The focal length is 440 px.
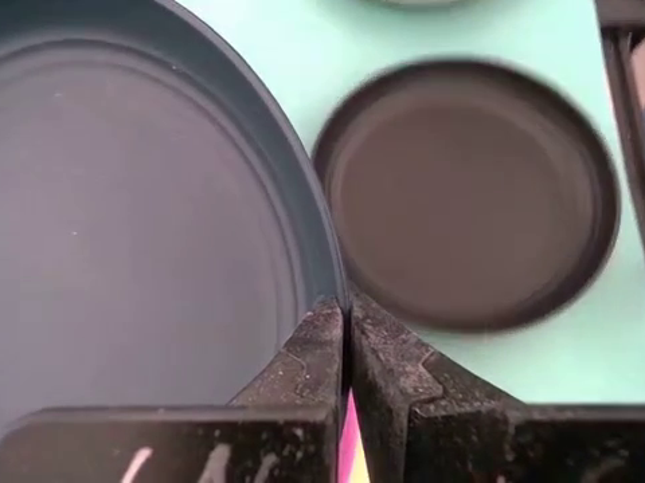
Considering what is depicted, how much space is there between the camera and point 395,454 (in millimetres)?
66

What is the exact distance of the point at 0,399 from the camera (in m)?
0.137

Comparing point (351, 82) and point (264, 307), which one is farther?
point (351, 82)

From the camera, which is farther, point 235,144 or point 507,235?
point 507,235

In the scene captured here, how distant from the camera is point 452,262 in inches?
11.33

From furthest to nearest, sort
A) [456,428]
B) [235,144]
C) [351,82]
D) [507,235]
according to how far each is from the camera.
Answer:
[351,82] > [507,235] > [235,144] > [456,428]

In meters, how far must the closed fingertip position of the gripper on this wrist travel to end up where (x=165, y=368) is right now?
0.061

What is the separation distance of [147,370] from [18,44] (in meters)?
0.109

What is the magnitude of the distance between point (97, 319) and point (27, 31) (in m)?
0.091

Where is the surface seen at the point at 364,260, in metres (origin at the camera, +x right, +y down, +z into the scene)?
(0.028, 0.013, 0.290)

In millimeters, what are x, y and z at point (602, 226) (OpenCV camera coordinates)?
(172, -9, 273)

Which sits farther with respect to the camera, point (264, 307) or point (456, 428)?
point (264, 307)

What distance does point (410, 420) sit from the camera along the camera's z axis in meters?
0.060

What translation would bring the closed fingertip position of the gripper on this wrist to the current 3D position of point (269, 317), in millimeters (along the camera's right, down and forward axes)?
(-21, 2, 16)

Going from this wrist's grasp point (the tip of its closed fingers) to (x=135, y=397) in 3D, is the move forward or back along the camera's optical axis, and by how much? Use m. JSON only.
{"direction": "forward", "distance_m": 0.025}

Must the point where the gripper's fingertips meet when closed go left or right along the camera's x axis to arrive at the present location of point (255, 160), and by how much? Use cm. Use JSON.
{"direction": "left", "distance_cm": 2.4}

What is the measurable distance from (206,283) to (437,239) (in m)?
0.199

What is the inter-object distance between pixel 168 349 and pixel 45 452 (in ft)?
0.331

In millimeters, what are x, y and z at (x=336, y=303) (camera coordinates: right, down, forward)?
(3, 14, 101)

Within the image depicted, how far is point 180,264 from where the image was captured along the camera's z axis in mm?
129

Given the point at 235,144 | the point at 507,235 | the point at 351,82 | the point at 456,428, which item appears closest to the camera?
the point at 456,428

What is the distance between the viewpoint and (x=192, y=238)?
12.8cm

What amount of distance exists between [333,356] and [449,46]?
32.8cm

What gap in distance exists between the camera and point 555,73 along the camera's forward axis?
12.85 inches

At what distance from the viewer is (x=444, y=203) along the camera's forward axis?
0.986ft

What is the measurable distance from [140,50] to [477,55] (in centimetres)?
28.3

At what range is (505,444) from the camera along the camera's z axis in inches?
1.48
